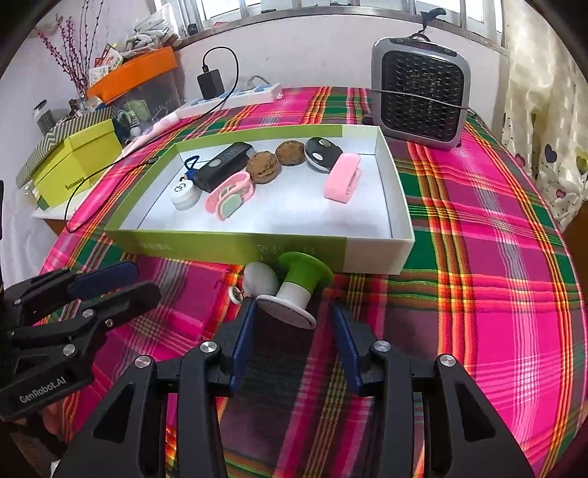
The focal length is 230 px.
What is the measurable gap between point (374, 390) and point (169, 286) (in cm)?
15.2

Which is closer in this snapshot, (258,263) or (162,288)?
(258,263)

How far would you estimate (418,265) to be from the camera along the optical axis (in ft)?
0.445

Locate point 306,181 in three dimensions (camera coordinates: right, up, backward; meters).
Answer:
(0.013, 0.059, -0.199)

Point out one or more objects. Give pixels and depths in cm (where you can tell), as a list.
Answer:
- grey fan heater (421, 93): 17.2 cm
- plaid-covered desk (495, 257)
- black-and-white key fob (321, 152): 19.4 cm
- white-capped jar (186, 194): 19.0 cm
- black remote (220, 167): 19.8 cm
- green-edged cardboard tray (397, 205): 13.9 cm

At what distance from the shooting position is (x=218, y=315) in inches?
5.30

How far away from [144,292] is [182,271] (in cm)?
5.0

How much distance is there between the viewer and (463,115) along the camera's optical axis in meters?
0.165

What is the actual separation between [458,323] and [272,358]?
115 millimetres

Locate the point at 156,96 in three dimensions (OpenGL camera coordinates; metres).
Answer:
(-0.373, 0.413, -0.434)

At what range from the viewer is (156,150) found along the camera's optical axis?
1.079 ft

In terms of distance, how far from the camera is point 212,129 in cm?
32.5

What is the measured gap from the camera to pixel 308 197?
18.7cm

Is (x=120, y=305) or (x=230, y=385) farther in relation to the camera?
(x=120, y=305)

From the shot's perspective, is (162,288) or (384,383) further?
(162,288)

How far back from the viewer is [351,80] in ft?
1.438

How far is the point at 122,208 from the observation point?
172 millimetres

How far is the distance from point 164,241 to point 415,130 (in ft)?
0.897
